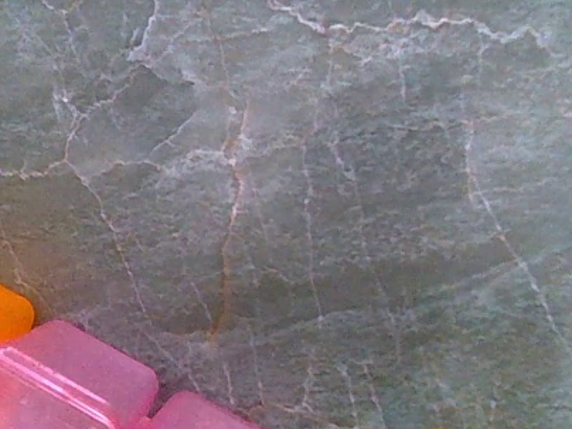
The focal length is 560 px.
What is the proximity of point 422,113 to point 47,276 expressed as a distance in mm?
76

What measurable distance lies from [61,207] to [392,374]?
69 millimetres

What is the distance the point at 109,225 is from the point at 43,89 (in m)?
0.028

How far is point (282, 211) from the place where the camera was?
0.319 ft

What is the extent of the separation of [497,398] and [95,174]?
0.082 meters

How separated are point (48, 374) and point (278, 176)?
1.98 inches

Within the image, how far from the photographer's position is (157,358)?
104 millimetres

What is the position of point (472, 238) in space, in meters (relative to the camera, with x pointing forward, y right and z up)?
(0.094, 0.030, -0.004)

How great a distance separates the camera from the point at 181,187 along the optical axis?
0.099 metres

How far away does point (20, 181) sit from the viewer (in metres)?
0.104

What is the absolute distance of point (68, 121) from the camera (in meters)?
0.101

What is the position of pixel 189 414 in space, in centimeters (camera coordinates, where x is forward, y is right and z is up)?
(9.3, -1.7, -3.5)

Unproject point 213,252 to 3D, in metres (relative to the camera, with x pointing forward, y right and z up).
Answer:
(0.100, -0.013, -0.007)

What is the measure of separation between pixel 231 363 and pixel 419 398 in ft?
0.112

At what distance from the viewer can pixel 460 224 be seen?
0.094 m

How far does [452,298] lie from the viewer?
95 mm

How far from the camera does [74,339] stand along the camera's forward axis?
9.9cm

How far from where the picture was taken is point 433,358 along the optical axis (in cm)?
9.6

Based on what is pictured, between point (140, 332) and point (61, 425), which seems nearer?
point (61, 425)
